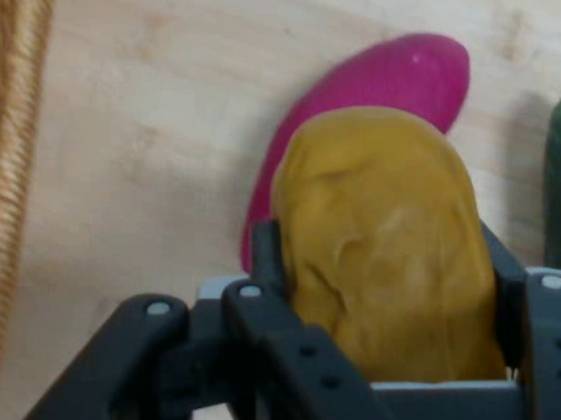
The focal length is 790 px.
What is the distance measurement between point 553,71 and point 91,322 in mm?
211

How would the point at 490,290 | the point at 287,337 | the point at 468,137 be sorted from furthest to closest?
the point at 468,137 → the point at 490,290 → the point at 287,337

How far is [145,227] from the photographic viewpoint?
309 millimetres

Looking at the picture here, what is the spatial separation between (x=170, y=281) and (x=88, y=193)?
4.8 centimetres

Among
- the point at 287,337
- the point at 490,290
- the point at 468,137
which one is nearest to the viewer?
the point at 287,337

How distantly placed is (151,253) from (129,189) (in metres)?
0.027

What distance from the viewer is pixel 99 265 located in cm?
30.5

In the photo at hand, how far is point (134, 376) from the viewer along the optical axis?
0.404 ft

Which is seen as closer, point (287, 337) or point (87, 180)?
point (287, 337)

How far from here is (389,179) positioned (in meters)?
0.164

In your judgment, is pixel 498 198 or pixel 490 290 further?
pixel 498 198

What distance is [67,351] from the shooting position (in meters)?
0.298

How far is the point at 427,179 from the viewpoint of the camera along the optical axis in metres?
0.165

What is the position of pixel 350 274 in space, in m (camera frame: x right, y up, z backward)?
(0.014, -0.013, -0.157)

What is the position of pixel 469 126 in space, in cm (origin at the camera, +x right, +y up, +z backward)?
(7.6, 3.4, -32.5)

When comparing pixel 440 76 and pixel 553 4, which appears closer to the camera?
pixel 440 76

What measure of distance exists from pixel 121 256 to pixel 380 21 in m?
0.144

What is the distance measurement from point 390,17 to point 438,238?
0.194 meters

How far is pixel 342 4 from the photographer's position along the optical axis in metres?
0.332

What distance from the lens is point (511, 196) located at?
320 mm

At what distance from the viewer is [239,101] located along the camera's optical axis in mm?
321

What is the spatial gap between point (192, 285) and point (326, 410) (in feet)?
0.675

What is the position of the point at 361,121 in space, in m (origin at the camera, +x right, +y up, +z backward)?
(0.018, 0.020, -0.176)
